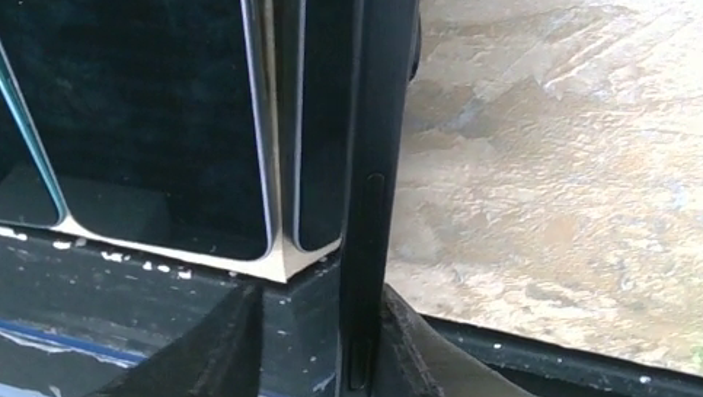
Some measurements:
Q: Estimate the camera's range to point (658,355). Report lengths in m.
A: 0.204 m
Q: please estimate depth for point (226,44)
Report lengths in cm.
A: 15.0 cm
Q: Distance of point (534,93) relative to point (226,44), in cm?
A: 7.4 cm
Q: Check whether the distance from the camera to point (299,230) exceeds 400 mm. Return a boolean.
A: False
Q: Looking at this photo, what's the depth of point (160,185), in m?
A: 0.184 m
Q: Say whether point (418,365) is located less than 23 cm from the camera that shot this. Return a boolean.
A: True
